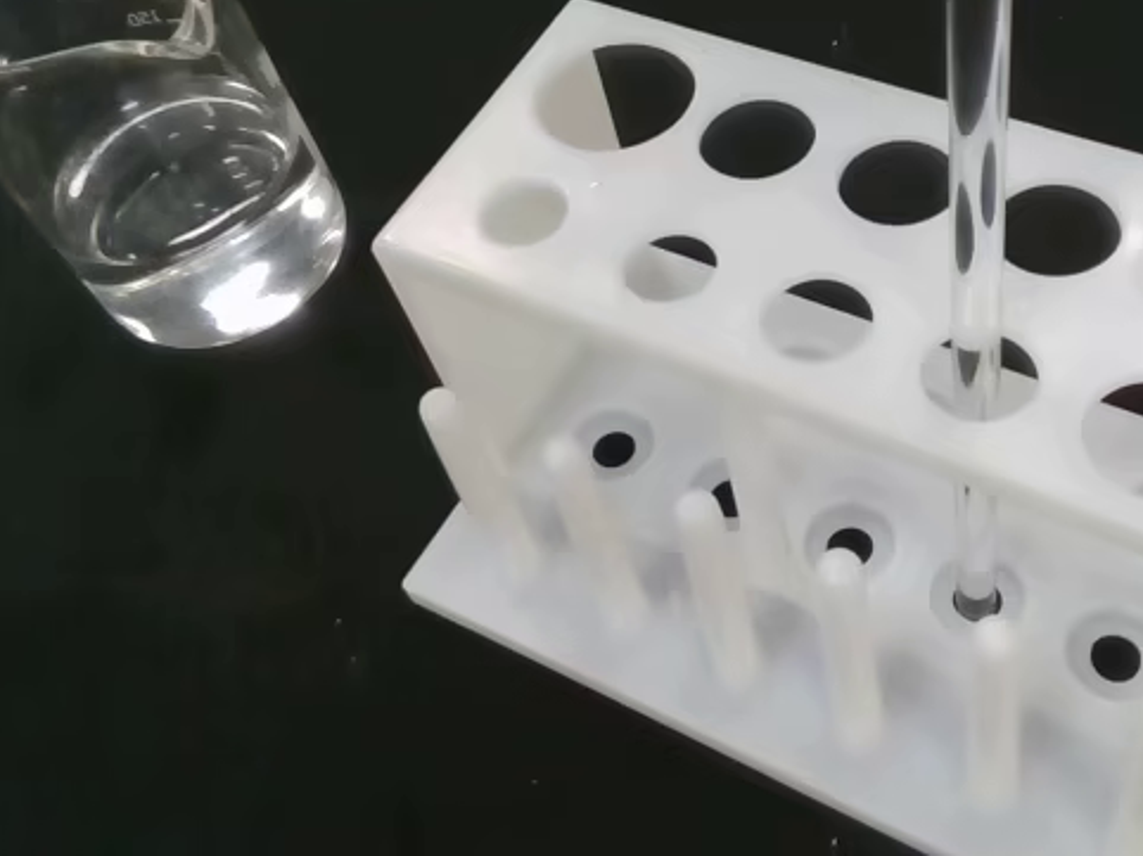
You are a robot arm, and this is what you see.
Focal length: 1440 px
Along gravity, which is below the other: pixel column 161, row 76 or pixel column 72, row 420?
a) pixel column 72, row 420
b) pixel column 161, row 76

a)

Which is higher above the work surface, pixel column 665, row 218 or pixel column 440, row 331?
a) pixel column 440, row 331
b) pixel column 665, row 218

b)

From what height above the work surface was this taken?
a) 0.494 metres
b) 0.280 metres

b)

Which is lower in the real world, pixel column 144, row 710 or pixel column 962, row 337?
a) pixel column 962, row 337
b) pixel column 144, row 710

b)

